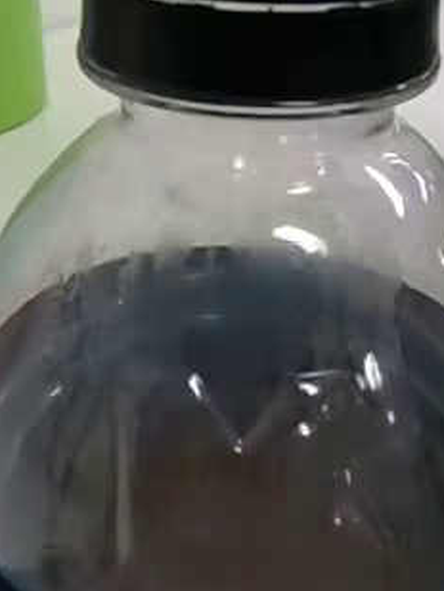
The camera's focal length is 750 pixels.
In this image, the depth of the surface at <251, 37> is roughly 7 cm.
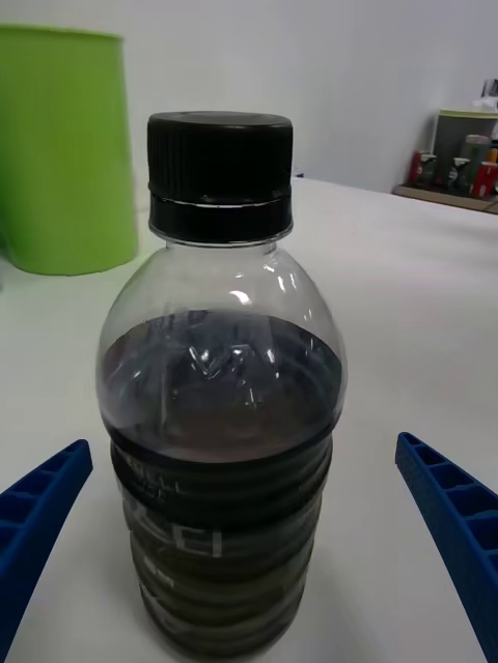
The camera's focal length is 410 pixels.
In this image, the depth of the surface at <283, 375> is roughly 9 cm.
